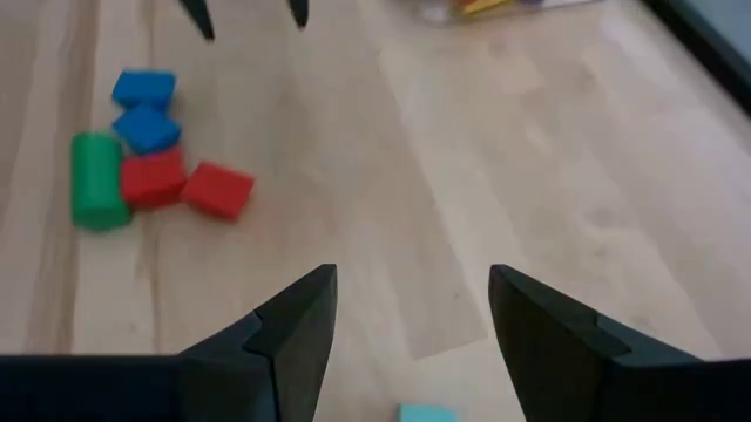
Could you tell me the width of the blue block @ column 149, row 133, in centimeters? 3.2 centimeters
